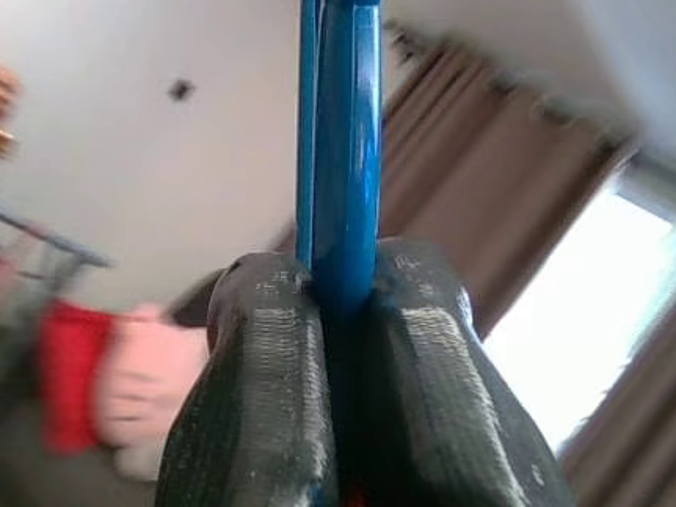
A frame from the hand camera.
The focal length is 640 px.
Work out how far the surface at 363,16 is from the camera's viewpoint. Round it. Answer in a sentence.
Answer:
I'd say 0.07 m.
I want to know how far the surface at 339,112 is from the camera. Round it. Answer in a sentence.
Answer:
The surface at 339,112 sits about 0.08 m away.
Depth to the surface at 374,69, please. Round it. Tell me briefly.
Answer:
Close to 0.08 m.
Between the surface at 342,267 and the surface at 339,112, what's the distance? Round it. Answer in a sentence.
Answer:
My estimate is 0.02 m.
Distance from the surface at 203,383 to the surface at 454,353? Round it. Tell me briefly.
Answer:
Straight line: 0.03 m.
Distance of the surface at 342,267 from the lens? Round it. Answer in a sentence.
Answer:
The surface at 342,267 sits about 0.08 m away.
